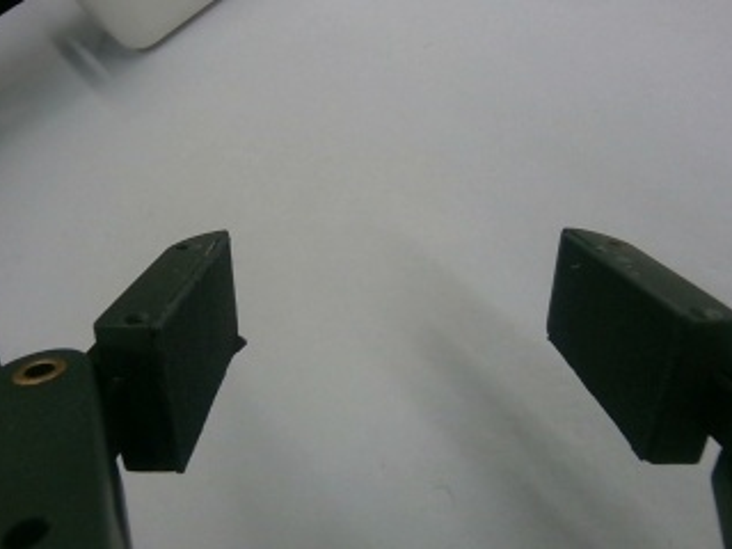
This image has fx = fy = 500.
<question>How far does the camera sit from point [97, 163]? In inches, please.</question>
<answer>About 10.9 inches</answer>
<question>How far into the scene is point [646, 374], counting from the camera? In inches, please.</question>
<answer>About 3.1 inches</answer>
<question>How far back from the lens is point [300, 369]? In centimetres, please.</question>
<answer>About 16.8 centimetres</answer>
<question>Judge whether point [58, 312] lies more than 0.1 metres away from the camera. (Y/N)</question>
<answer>Y</answer>
